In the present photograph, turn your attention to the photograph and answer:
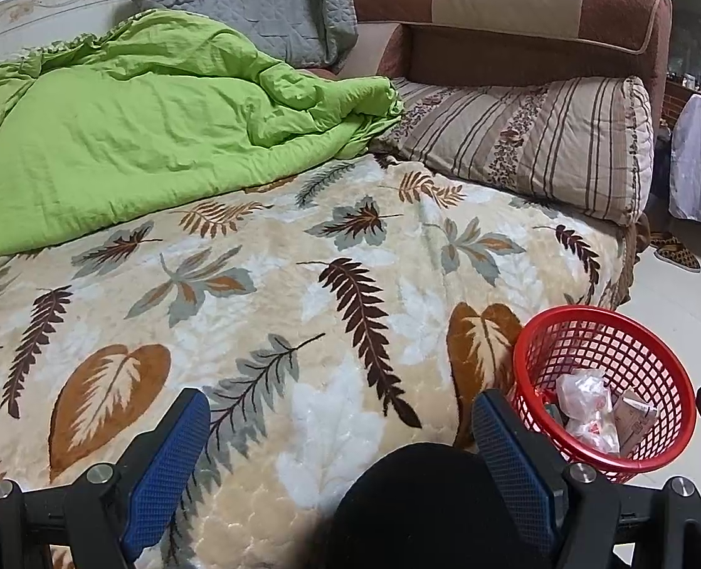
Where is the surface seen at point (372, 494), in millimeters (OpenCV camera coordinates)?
(12, 112, 184)

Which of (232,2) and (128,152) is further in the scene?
(232,2)

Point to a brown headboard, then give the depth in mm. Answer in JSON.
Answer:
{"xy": [520, 9], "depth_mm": 648}

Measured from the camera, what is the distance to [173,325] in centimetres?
36.6

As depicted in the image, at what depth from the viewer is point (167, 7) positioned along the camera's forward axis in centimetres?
68.3

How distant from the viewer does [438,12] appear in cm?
81.8

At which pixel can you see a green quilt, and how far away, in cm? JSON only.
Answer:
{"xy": [106, 135], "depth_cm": 59.9}

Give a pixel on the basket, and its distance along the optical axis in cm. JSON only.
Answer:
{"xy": [604, 347], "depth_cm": 37.5}

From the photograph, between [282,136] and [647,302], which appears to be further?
[647,302]

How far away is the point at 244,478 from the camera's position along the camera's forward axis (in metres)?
0.238

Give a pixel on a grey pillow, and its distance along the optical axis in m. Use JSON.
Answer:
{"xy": [251, 2], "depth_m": 0.804}

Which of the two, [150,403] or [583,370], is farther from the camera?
[583,370]

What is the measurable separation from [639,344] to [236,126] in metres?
0.820

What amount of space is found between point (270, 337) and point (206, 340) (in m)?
0.063

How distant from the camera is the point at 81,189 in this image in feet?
1.785

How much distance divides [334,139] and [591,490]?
815 mm

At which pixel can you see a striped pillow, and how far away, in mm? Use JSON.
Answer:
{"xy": [525, 140], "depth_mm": 648}

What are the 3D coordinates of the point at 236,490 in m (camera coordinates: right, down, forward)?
(-0.078, 0.143, 0.230)

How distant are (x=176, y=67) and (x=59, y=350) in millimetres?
699

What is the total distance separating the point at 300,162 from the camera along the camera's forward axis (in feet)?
2.464

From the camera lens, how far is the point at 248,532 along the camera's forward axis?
8.41 inches

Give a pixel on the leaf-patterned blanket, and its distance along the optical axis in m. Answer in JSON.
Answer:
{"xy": [232, 310], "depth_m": 0.389}

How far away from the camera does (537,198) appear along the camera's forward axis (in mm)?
642
